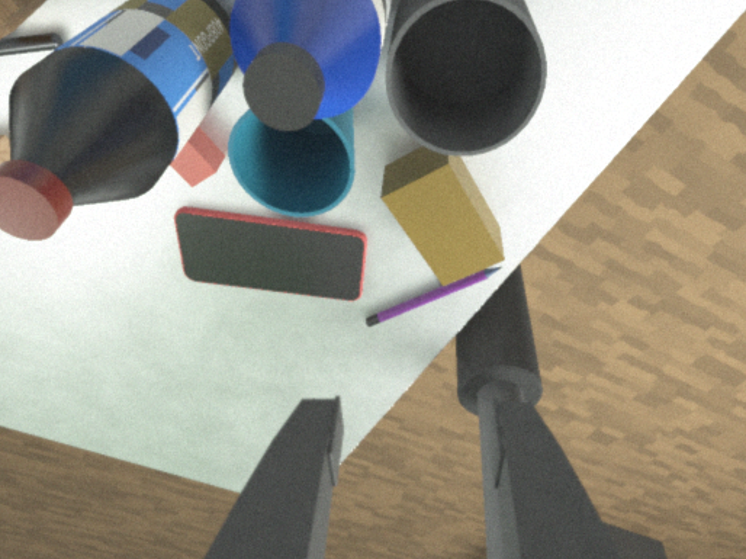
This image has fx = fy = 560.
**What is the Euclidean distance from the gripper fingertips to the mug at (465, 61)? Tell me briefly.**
Distance from the fingertips to the mug at (465, 61): 30.7 cm.

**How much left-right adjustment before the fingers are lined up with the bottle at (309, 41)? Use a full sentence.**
The side-to-side move that centers the gripper on the bottle at (309, 41) is 4.4 cm to the left.

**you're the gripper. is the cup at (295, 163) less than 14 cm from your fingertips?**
No

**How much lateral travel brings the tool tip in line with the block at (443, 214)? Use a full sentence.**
The TCP must translate sideways to align with the block at (443, 214), by 1.6 cm to the right.

